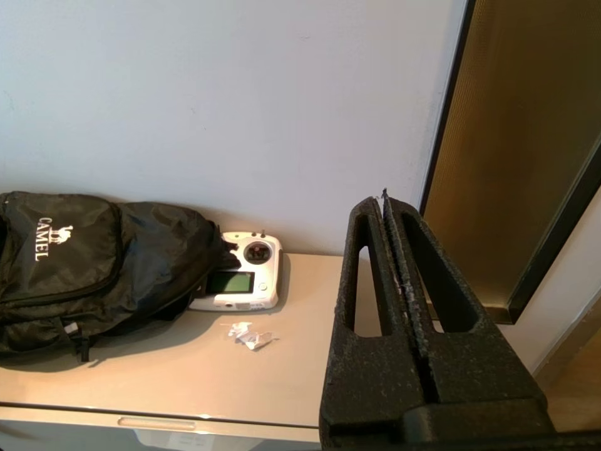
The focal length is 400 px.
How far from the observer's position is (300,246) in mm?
902

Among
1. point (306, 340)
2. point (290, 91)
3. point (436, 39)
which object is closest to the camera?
point (436, 39)

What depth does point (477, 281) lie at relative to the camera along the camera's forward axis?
0.99 m

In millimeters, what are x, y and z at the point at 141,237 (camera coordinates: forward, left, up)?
(788, 299, -22)

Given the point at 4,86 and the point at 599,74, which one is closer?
the point at 599,74

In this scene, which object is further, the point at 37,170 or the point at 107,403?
the point at 37,170

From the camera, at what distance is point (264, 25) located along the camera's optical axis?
56.3cm

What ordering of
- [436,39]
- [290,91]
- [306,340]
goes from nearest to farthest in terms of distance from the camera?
1. [436,39]
2. [290,91]
3. [306,340]

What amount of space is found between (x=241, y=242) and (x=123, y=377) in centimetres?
32.0

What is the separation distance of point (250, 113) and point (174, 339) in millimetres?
426

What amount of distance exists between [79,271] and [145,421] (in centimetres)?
28.2

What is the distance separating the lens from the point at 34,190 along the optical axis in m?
0.86

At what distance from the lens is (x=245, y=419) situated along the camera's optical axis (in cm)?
65.2

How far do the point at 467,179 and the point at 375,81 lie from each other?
279mm

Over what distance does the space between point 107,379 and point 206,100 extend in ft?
1.64

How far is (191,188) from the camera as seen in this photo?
0.81 m

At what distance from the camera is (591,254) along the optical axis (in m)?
0.83

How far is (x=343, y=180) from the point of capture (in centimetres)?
74.7

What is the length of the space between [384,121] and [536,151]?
281 mm

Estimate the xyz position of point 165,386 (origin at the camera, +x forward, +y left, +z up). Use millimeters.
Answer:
(693, 225, -271)

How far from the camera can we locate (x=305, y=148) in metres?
0.71

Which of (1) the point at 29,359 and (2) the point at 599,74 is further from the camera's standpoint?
(1) the point at 29,359

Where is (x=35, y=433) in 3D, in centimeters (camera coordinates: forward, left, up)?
(70.0, 43.9, -34.6)
